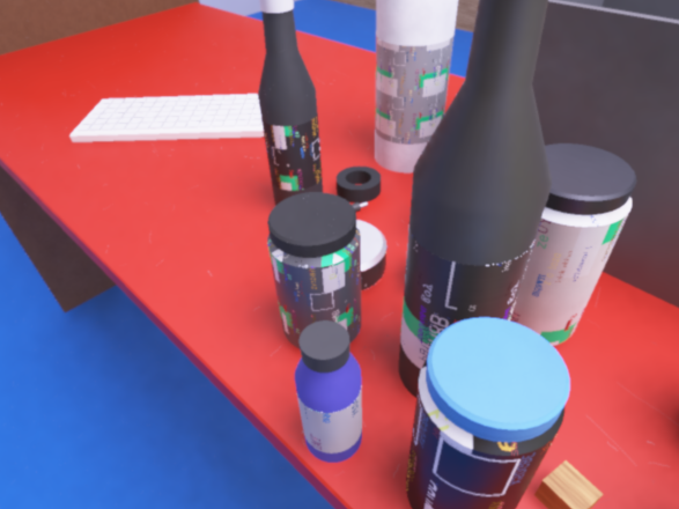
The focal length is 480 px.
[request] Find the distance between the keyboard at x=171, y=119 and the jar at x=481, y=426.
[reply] 69.4cm.
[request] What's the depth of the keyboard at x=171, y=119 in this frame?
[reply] 75.4cm.
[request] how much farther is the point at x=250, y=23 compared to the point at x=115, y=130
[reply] 43.9cm.
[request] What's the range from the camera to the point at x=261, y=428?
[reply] 37.8cm.
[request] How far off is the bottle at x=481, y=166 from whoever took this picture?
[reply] 24.4cm.
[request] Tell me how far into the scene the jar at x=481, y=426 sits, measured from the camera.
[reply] 20.6cm.
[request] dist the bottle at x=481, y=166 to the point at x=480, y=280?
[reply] 7.0cm.
